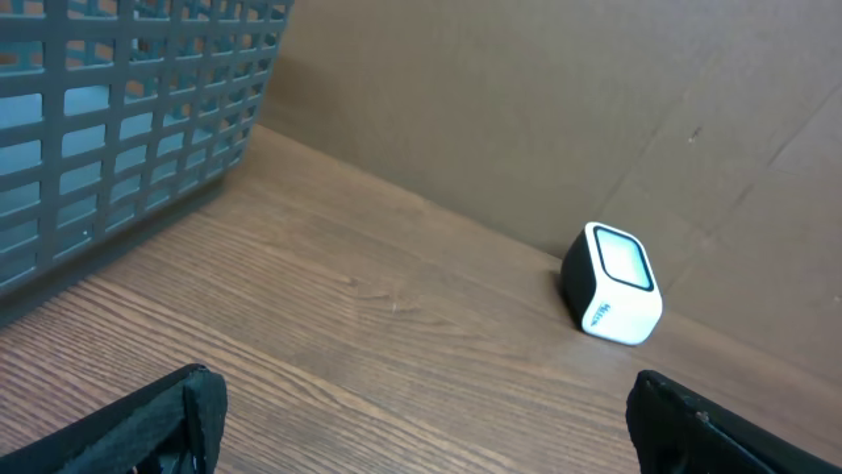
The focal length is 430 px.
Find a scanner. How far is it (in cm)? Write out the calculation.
Position in the image: (615, 285)
Endpoints: (562, 266), (662, 303)
Size in pixels = √((662 - 562)² + (303 - 266)²) = 107 px
Physical size ≈ 12.0 cm
Depth = focal length · physical size / size in pixels = 430 · 12.0 / 107 = 48.2 cm
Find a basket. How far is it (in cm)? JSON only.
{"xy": [119, 119], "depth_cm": 23.3}
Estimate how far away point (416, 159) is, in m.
0.625
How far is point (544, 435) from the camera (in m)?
0.334
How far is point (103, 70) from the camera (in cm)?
20.8
